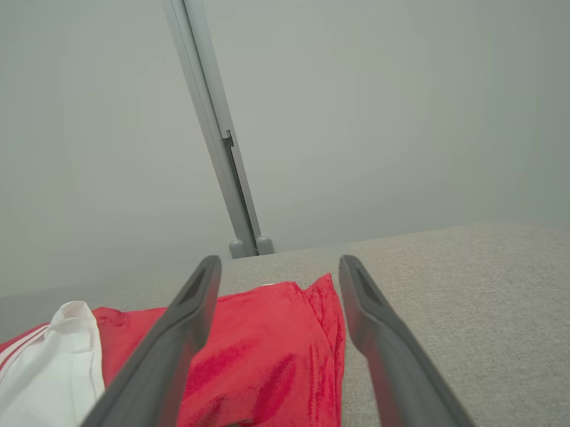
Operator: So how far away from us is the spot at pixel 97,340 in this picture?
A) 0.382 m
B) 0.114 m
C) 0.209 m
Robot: C
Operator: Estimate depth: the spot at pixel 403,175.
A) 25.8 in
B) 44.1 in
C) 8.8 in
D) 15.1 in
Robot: A
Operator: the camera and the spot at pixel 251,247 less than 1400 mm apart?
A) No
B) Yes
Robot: B
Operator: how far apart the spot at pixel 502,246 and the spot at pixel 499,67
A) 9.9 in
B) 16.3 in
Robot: B
